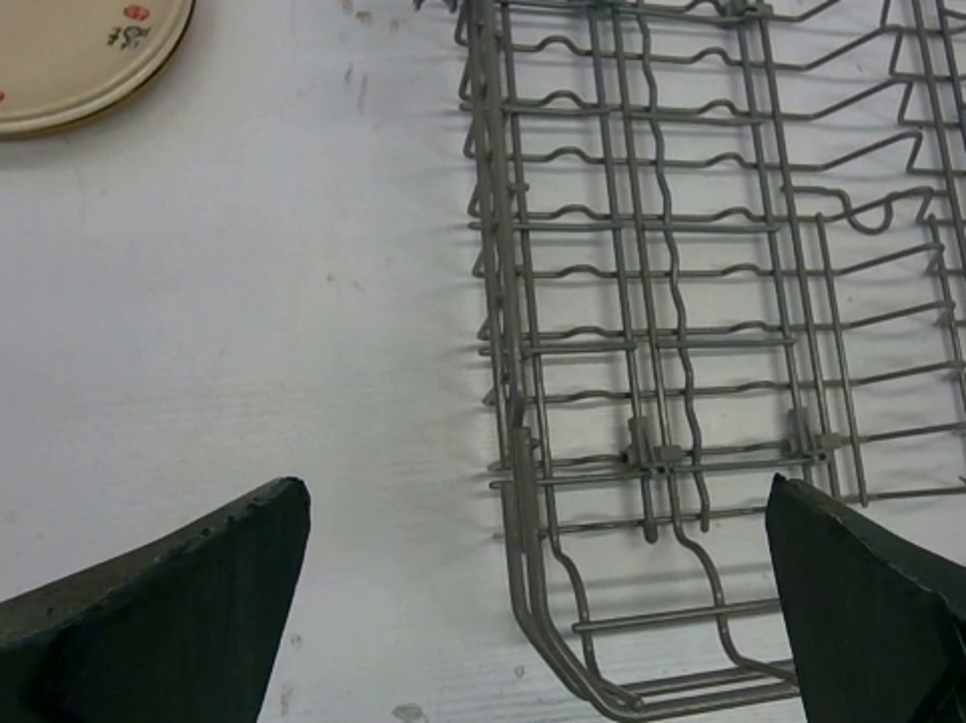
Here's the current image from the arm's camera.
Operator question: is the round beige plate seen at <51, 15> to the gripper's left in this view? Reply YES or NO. YES
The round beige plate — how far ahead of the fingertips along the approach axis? 252 millimetres
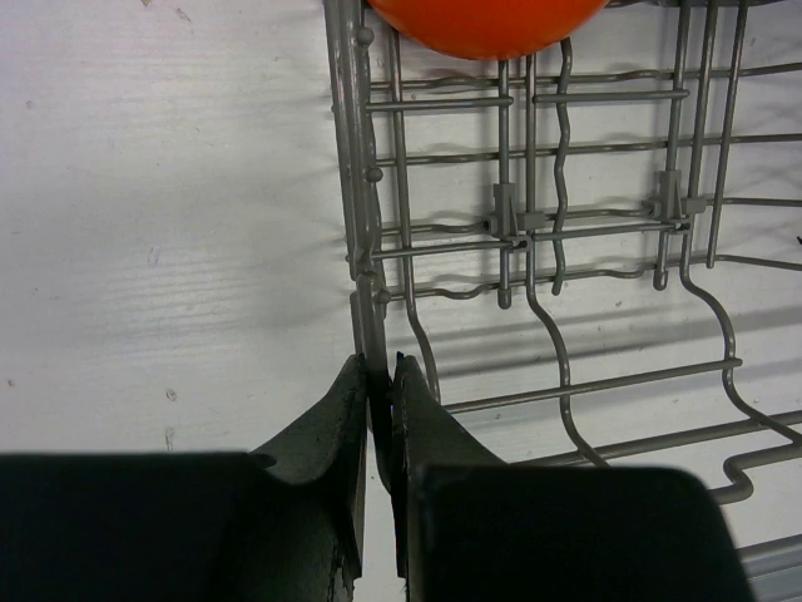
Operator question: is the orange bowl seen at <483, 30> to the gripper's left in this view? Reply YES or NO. NO
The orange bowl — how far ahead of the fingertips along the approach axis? 105 millimetres
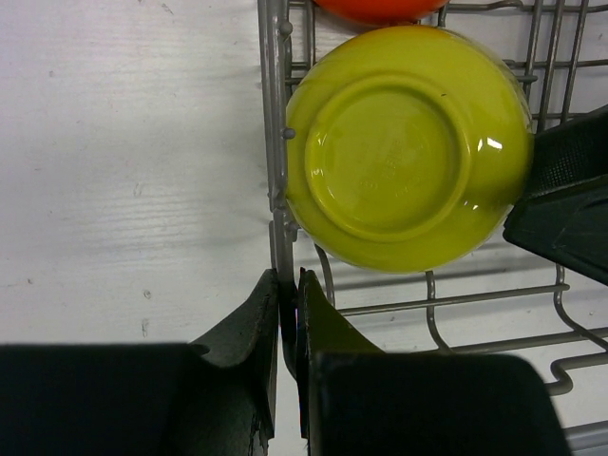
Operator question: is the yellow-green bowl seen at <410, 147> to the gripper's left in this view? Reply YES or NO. NO
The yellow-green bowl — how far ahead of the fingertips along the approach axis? 38 millimetres
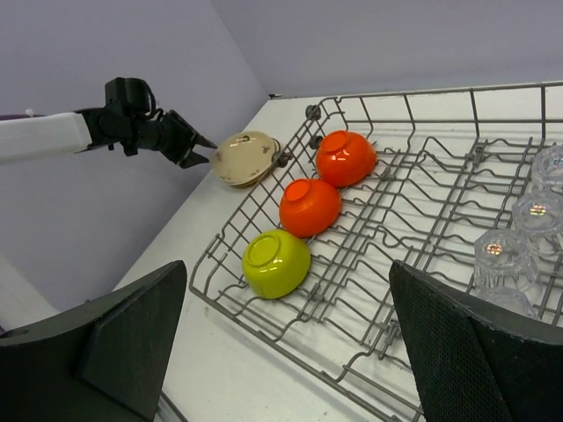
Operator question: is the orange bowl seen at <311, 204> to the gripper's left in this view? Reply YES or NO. NO
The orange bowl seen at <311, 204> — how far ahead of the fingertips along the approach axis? 285 millimetres
